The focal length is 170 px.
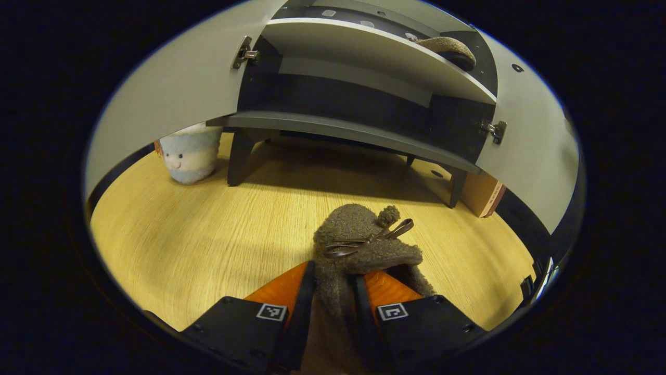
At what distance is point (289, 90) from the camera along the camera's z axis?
383mm

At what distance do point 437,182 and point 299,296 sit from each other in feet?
1.73

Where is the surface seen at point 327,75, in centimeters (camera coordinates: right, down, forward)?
(-1.4, -36.8, 36.3)

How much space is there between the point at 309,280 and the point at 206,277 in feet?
0.37

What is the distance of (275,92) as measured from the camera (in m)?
0.38

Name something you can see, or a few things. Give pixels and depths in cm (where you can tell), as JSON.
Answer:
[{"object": "thin dark bow", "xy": [363, 245]}, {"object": "light wood-grain floor", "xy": [197, 234], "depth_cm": 14.8}]

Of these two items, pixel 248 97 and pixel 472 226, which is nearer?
pixel 248 97

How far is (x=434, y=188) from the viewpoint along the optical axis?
412mm

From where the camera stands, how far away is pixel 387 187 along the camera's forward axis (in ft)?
1.14

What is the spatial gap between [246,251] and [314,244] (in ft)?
0.26

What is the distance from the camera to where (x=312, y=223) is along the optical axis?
0.709 ft

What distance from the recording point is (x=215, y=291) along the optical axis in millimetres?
100

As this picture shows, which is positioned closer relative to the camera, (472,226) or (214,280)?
(214,280)

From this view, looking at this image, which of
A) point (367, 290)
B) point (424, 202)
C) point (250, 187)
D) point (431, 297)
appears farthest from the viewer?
point (424, 202)

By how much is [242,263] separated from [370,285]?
0.13 metres

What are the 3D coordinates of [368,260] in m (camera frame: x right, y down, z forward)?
(0.026, 0.056, 0.106)

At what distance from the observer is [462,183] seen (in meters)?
0.30

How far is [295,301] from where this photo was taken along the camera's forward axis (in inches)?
2.97
